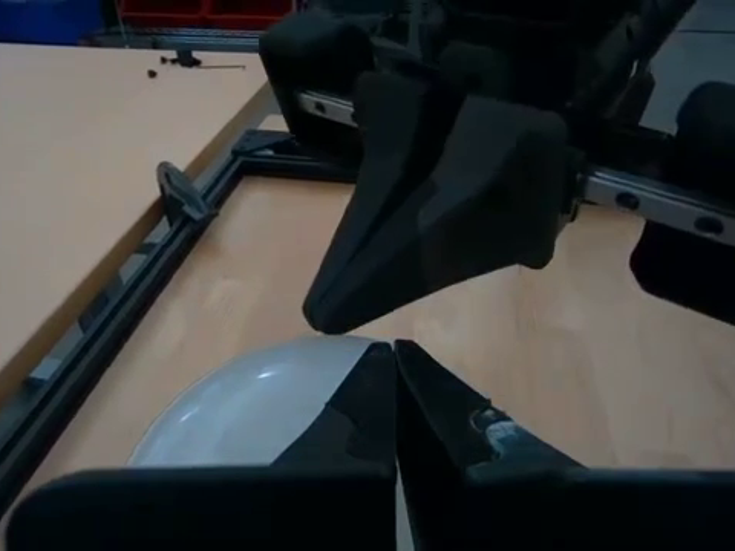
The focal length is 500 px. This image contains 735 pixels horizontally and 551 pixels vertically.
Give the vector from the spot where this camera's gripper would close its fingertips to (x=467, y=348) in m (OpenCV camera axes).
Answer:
(0.065, 0.032, 0.246)

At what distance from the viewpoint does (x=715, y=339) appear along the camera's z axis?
0.368 metres

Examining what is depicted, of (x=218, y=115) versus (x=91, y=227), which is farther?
(x=218, y=115)

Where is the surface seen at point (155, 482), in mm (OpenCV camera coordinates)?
(-15, 15, 34)

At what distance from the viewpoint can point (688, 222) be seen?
133 millimetres

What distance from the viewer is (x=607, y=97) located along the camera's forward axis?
0.142 m

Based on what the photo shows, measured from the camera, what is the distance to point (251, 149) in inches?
20.83

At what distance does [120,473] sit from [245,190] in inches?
19.84

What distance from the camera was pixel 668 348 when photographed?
36.1 centimetres

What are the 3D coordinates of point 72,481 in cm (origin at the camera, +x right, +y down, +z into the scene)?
(-2.1, 1.5, 3.4)

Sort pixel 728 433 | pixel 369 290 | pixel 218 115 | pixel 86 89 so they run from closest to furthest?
pixel 369 290 < pixel 728 433 < pixel 218 115 < pixel 86 89

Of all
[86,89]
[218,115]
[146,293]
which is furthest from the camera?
[86,89]

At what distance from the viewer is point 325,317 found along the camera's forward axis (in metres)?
0.133

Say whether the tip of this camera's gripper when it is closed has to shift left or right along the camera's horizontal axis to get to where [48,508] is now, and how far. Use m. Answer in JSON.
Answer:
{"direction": "left", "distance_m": 0.029}

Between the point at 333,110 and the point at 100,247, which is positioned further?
the point at 100,247

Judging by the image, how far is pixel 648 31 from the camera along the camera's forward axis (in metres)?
0.154

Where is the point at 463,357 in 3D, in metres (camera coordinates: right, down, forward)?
(0.067, 0.058, 0.350)

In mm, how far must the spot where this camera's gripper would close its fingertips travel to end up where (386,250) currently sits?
37

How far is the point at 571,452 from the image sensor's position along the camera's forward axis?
0.972ft

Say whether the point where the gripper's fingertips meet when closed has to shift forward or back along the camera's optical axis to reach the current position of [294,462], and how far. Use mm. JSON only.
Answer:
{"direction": "back", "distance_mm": 52}

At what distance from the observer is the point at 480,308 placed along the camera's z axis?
387 millimetres

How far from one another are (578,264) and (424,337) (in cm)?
16.3

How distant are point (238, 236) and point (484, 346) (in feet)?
0.791

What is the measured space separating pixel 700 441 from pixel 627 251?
188mm

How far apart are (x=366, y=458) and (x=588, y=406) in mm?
303
